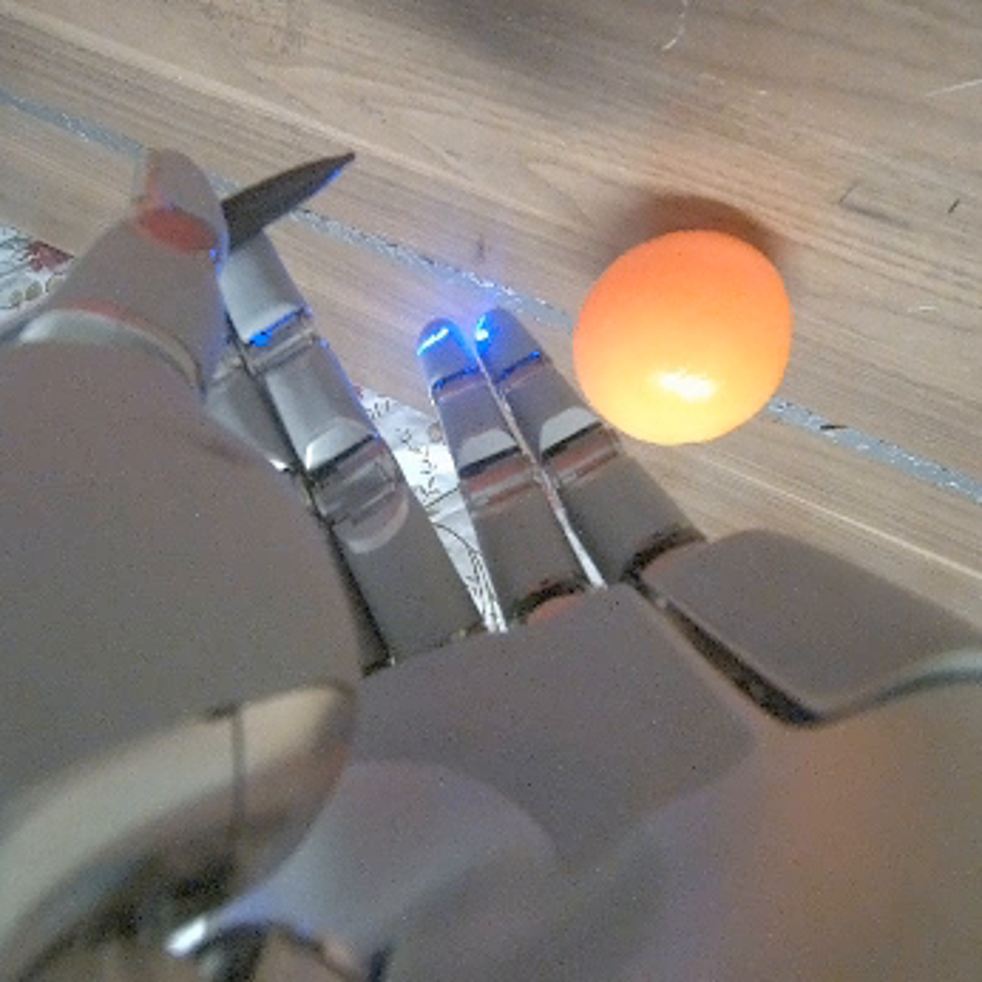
- Not the length, the width: how wide is the orange ball in cm? Round it. Reply in plain English.
- I'd say 7 cm.
- Find the distance between the orange ball and the camera. Measure in cm. Round it. Reply in plain English.
- That's 21 cm.
